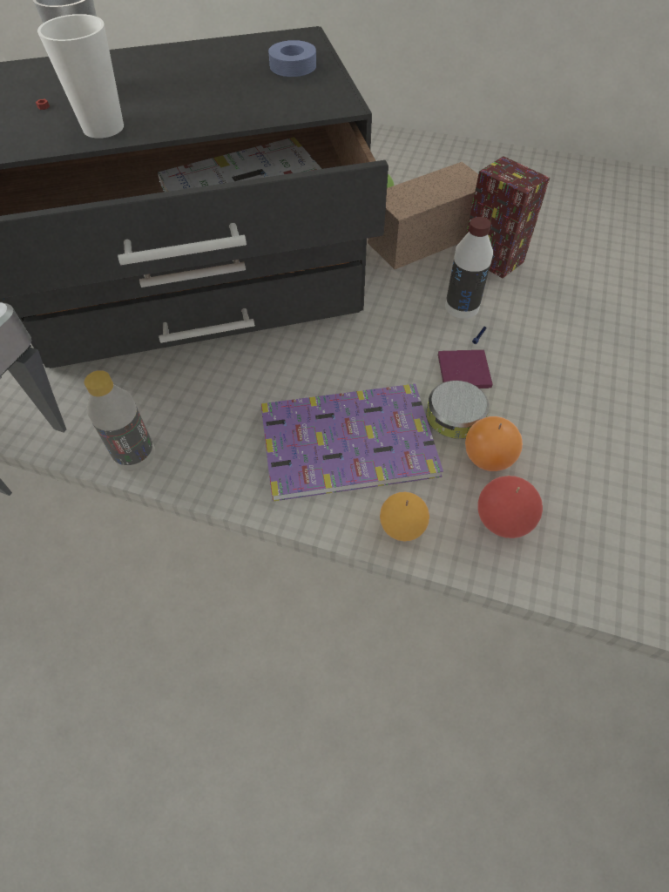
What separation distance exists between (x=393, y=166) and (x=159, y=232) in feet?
2.412

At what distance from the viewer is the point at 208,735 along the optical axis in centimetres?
117.7

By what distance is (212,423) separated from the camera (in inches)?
33.63

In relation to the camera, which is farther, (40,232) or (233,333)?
(233,333)

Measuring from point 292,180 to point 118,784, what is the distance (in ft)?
3.662

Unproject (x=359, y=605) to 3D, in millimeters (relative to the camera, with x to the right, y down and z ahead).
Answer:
(56, 359, 1327)

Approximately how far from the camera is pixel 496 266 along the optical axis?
1026 millimetres

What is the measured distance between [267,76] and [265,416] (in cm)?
45.5

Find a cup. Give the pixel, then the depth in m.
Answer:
(84,70), 0.636 m

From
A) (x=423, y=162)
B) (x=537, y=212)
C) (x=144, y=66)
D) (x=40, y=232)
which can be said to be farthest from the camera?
(x=423, y=162)

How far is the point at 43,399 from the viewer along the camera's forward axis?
2.077 feet

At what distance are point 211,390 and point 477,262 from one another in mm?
444

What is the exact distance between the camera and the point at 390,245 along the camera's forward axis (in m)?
1.022

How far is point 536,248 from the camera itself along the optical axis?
1.079 meters

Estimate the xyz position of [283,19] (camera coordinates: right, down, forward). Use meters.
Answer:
(-0.106, -0.890, 1.233)

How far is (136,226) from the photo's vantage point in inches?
26.02

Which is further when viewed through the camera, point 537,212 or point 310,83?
point 537,212

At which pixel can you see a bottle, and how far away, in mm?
[469, 270], 897 mm

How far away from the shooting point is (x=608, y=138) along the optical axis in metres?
1.218
